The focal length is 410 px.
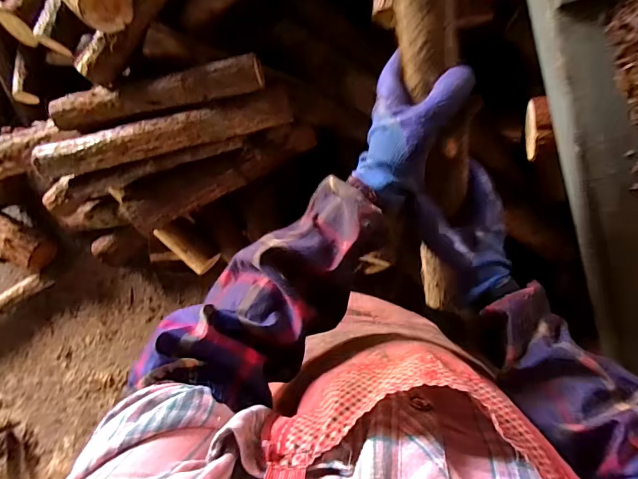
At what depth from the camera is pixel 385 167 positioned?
361 millimetres

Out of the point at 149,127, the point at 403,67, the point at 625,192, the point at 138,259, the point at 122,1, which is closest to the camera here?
the point at 403,67

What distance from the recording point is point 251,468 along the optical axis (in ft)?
0.75

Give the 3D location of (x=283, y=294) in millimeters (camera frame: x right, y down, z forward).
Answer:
(-29, 45, 339)

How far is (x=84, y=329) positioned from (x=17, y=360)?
337mm

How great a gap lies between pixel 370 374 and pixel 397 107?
233 mm

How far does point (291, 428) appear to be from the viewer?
0.858ft

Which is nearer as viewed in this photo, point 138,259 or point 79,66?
point 79,66

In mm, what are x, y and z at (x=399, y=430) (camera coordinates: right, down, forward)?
(47, 111, 239)

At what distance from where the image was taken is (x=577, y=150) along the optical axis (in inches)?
17.04

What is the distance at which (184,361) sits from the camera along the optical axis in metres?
0.30

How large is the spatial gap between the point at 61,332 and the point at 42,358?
0.493ft

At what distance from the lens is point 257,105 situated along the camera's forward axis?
0.90m

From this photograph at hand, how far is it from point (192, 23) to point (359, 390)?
35.41 inches

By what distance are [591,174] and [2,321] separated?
190.6 centimetres

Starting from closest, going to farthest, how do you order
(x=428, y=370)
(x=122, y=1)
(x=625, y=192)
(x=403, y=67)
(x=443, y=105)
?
1. (x=428, y=370)
2. (x=443, y=105)
3. (x=403, y=67)
4. (x=625, y=192)
5. (x=122, y=1)

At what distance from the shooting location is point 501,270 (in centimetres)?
39.0

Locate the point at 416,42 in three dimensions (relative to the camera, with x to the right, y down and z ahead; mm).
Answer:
(87, -174, 362)

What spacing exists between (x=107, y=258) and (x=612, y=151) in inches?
59.37

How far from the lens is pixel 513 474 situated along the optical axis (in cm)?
23.1

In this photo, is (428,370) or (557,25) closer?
(428,370)

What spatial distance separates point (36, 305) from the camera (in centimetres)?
159.2

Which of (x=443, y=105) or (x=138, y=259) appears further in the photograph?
(x=138, y=259)
